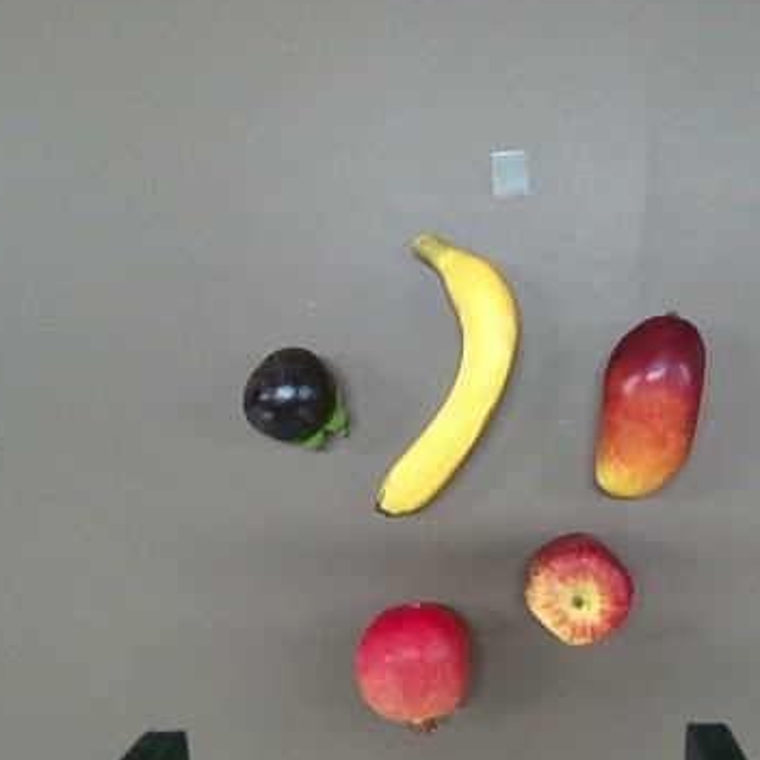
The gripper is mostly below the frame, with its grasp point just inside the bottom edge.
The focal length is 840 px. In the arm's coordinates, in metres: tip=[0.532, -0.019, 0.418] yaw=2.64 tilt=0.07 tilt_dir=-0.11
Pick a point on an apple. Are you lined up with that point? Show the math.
Apple: at (577, 590)
Spot straight below the gripper: (520, 449)
Gap right in the image ≈ 0.036 m
Gap up in the image ≈ -0.083 m
Image right, in the arm's axes = (cos(yaw), sin(yaw)) = (cos(2.64), sin(2.64)) = (-0.877, 0.481)
Image up, in the arm's axes = (-sin(yaw), cos(yaw)) = (-0.481, -0.877)
Move = gap right · image right + gap up · image up = 0.036 · (-0.877, 0.481) + (-0.083) · (-0.481, -0.877) = (0.008, 0.090) m
Target = tip + move = (0.532, -0.019) + (0.008, 0.090) = (0.540, 0.071) m
Length of the move = √(0.008² + 0.090²) = 0.090 m
Lined up (within 0.02 m)? 0.090 ≥ 0.02, so no
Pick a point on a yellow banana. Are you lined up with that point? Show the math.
Yellow banana: at (466, 380)
Spot straight below the gripper: (520, 449)
Gap right in the image ≈ -0.033 m
Gap up in the image ≈ 0.050 m
Image right, in the arm's axes = (cos(yaw), sin(yaw)) = (cos(2.64), sin(2.64)) = (-0.877, 0.481)
Image up, in the arm's axes = (-sin(yaw), cos(yaw)) = (-0.481, -0.877)
Move = gap right · image right + gap up · image up = -0.033 · (-0.877, 0.481) + 0.050 · (-0.481, -0.877) = (0.005, -0.060) m
Target = tip + move = (0.532, -0.019) + (0.005, -0.060) = (0.537, -0.079) m
Length of the move = √(0.005² + (-0.060)²) = 0.060 m
Lined up (within 0.02 m)? 0.060 ≥ 0.02, so no
